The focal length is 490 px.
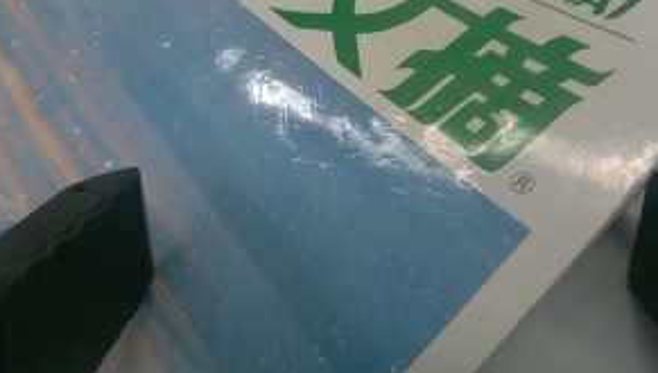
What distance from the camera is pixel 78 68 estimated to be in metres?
0.14

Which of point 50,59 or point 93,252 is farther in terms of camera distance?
point 50,59

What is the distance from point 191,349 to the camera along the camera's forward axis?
0.10m

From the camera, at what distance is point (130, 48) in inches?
5.24

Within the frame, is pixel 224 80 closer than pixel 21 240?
No

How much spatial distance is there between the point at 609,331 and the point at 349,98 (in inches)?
2.74

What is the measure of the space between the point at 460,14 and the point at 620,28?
34mm

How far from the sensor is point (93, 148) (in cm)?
12.2

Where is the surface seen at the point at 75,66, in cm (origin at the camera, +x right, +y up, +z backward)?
(-7.0, 3.3, -13.6)

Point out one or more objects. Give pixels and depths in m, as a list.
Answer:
- blue winter landscape cover [240, 168]: 0.109 m

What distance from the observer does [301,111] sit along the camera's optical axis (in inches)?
4.37

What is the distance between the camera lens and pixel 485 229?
9.0 centimetres

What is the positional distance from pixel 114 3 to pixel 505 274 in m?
0.13

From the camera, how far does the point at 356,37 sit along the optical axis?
0.12m

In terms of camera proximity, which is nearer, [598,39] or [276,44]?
[598,39]

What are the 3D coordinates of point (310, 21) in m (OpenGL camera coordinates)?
(-0.004, 0.041, -0.121)

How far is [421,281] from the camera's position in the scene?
90mm

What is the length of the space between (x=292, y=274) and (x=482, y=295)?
0.04 meters
